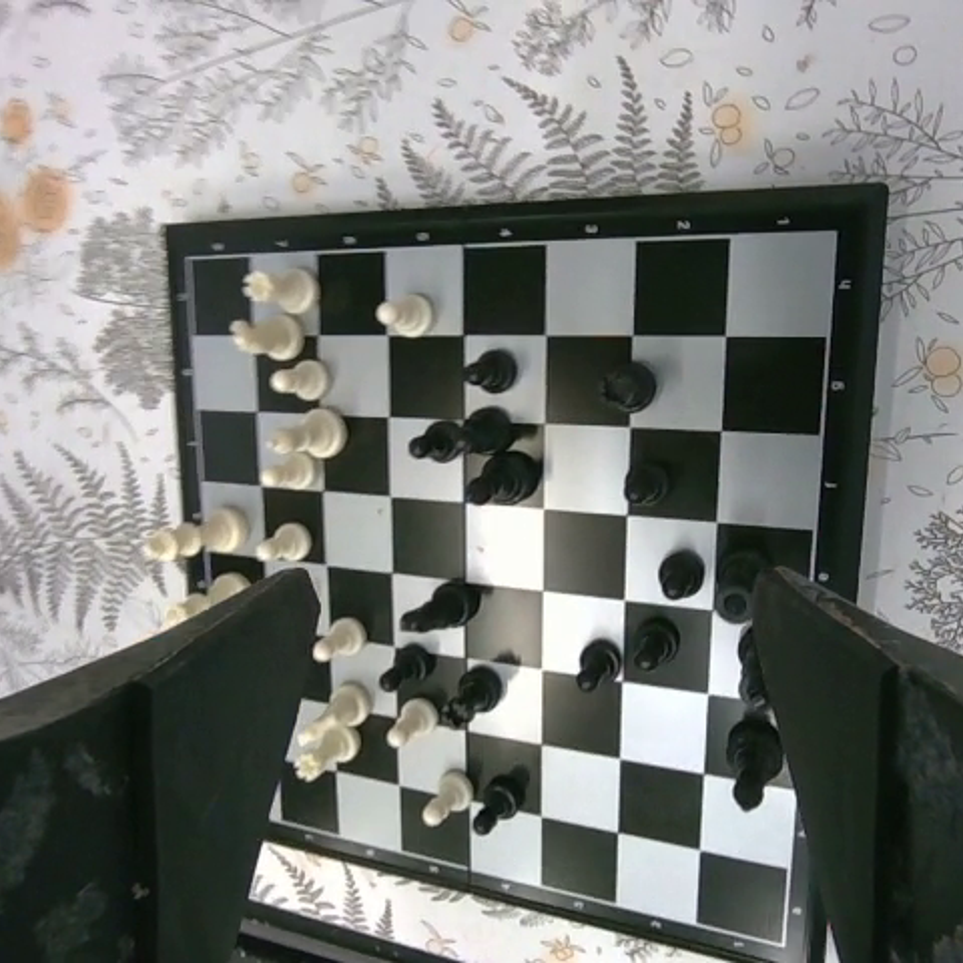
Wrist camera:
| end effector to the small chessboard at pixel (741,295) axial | 13.2cm |
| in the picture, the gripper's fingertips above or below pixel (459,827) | above |
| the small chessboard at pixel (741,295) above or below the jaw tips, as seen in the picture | above |
